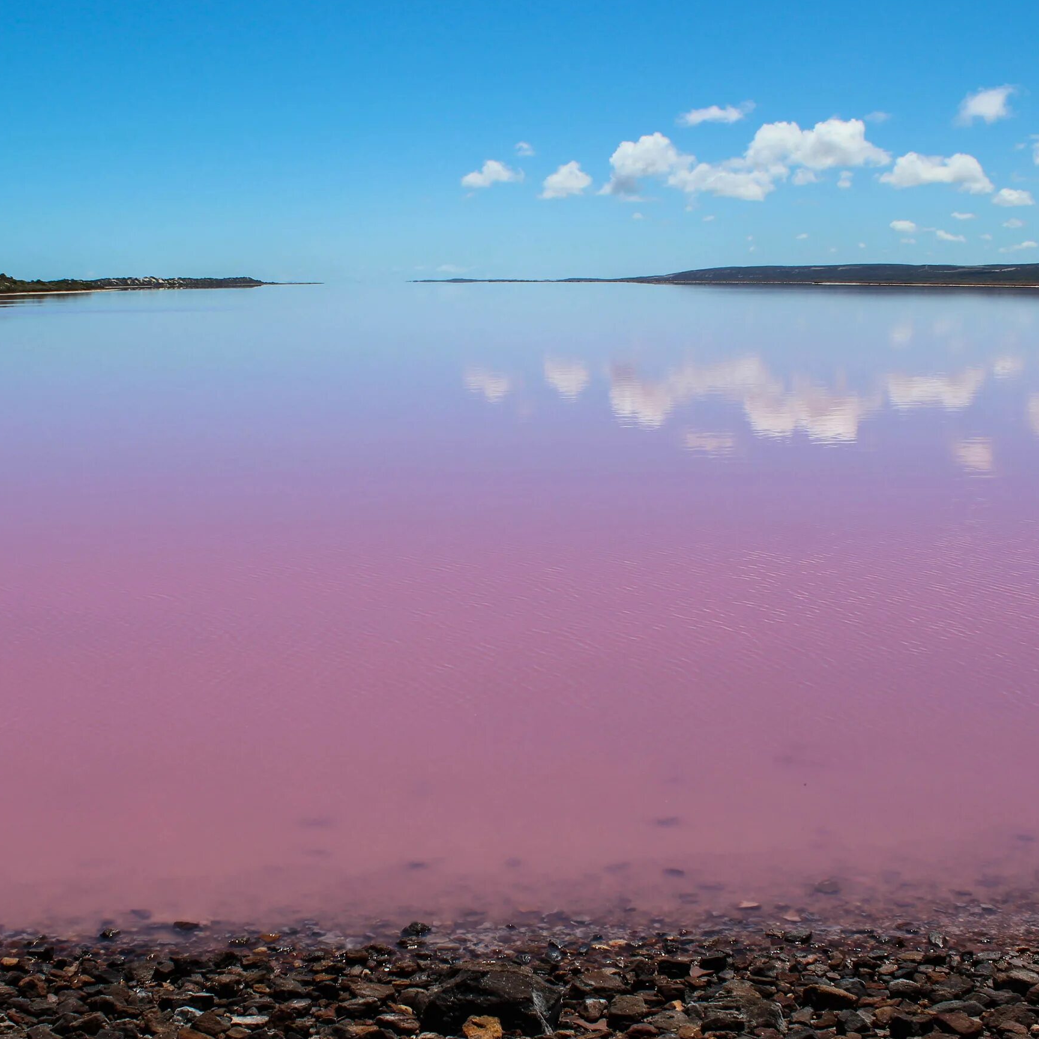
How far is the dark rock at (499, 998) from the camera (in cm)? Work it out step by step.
Endpoints: (427, 997), (561, 999)
Actual size: about 35.0 cm
Size in pixels = sqrt((561 - 427)^2 + (999 - 997)^2) = 134 px
Focal length: about 1200 px
Distance from the camera = focal length * actual size / size in pixels = 1200 * 35.0 / 134 = 313.4 cm
